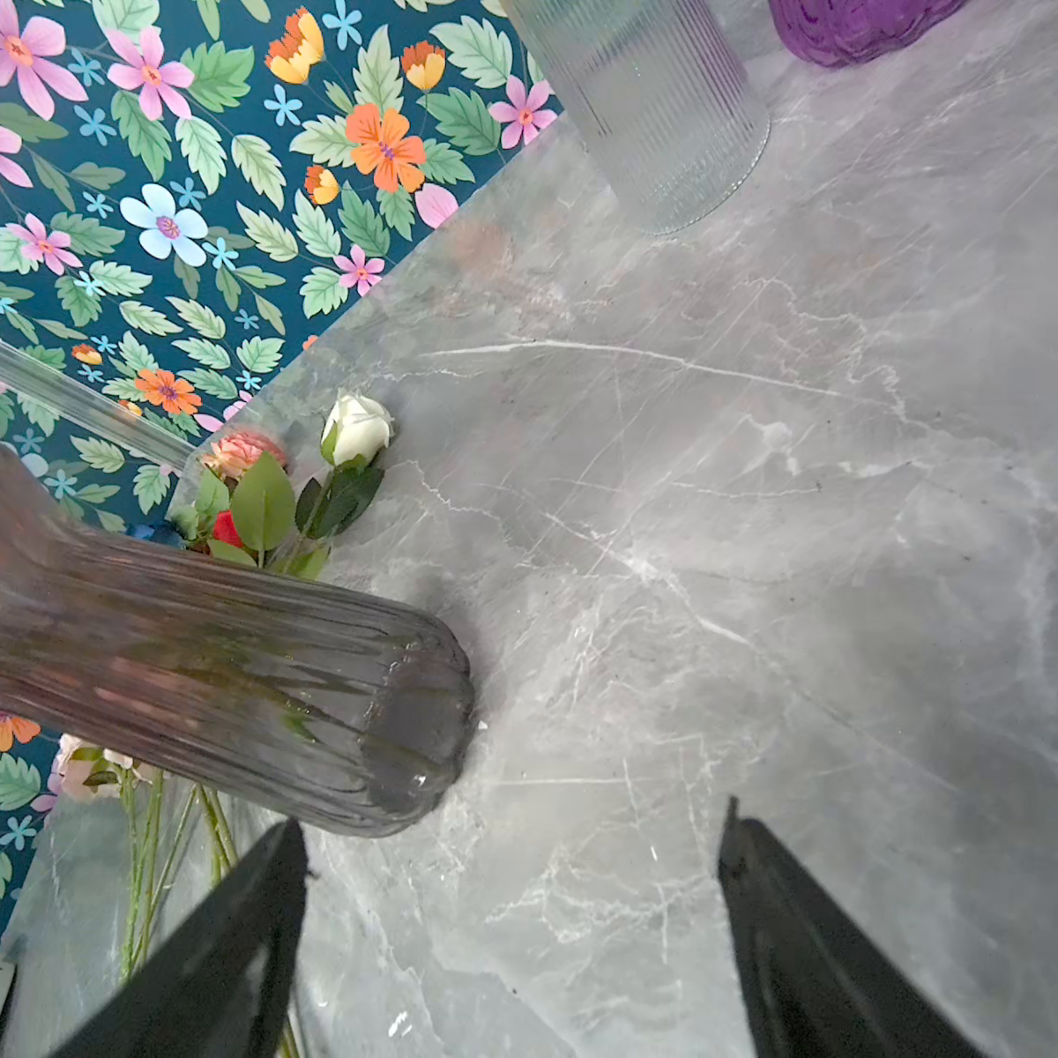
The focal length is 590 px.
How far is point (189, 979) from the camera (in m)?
0.062
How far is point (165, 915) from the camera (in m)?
0.399
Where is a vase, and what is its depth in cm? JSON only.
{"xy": [286, 689], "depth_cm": 23.3}
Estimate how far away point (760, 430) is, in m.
0.244
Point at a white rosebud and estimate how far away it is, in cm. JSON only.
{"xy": [361, 424], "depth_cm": 44.0}
